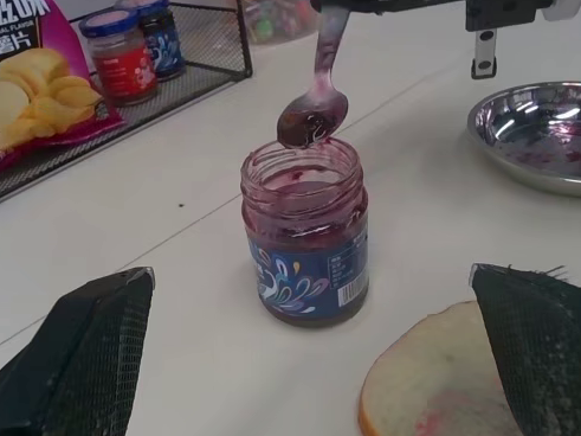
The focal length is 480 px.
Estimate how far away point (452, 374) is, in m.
0.194
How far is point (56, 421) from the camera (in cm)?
6.0
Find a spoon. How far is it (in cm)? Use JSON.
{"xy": [316, 114], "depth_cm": 21.0}
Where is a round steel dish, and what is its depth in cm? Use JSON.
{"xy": [568, 138], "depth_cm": 33.3}
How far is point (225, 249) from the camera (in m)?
0.300
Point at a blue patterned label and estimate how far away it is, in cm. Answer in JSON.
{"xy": [311, 284], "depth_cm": 21.7}
